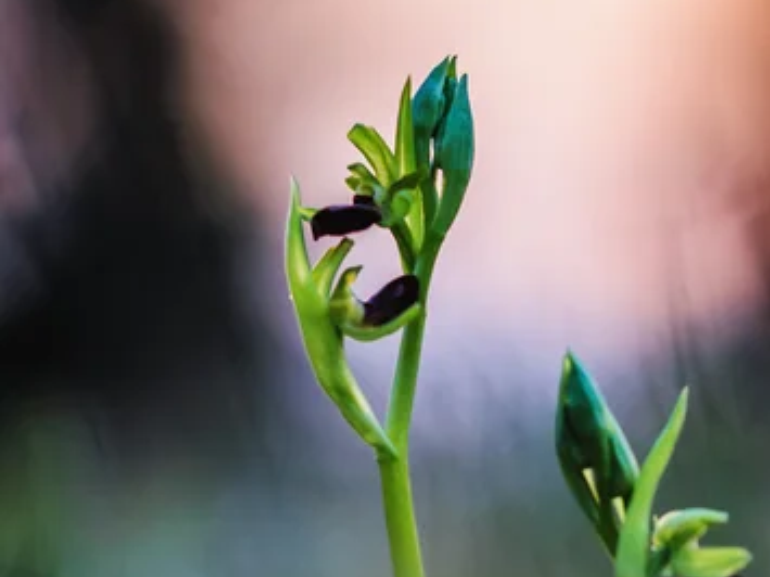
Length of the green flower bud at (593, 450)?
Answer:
1.4 inches.
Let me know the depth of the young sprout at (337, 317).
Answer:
15.4 inches.
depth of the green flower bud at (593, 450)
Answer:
15.2 inches.
